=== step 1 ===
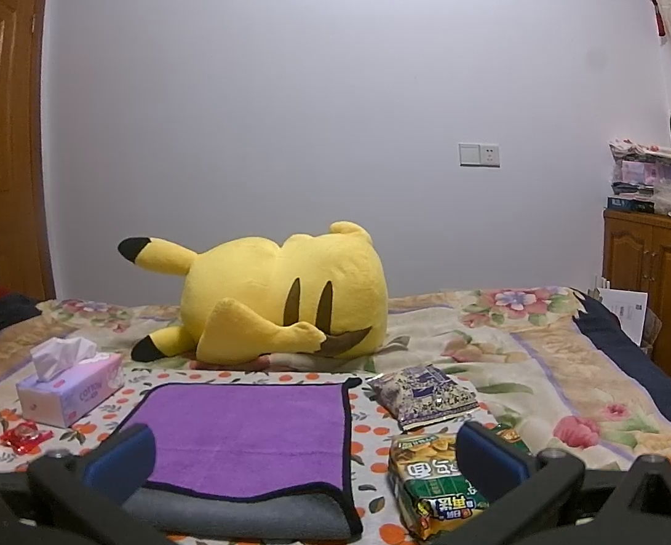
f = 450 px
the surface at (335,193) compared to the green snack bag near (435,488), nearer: The green snack bag near (435,488)
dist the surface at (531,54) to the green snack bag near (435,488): 6.4 ft
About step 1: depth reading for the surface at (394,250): 6.2 ft
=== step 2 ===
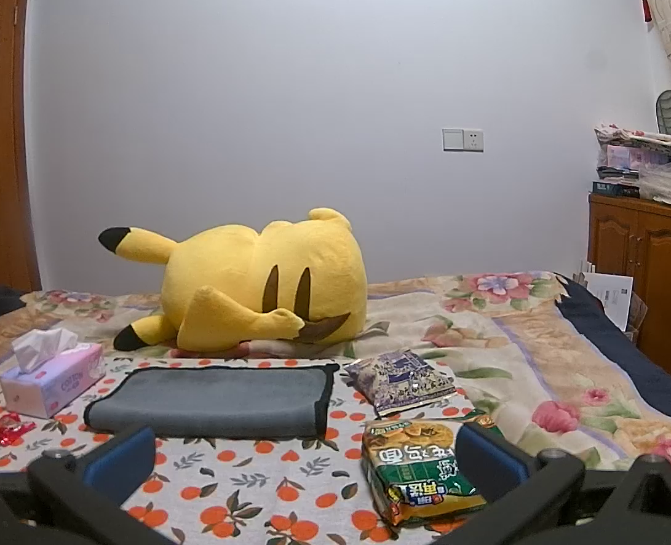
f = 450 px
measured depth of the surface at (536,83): 5.7 ft
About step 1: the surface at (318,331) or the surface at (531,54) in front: The surface at (318,331)
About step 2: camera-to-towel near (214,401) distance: 1.8 ft
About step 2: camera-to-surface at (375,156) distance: 6.0 ft
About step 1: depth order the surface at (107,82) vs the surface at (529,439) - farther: The surface at (107,82)
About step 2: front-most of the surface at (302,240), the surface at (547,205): The surface at (302,240)
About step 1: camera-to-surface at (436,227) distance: 6.1 ft
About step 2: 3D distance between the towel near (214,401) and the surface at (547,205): 5.7 ft
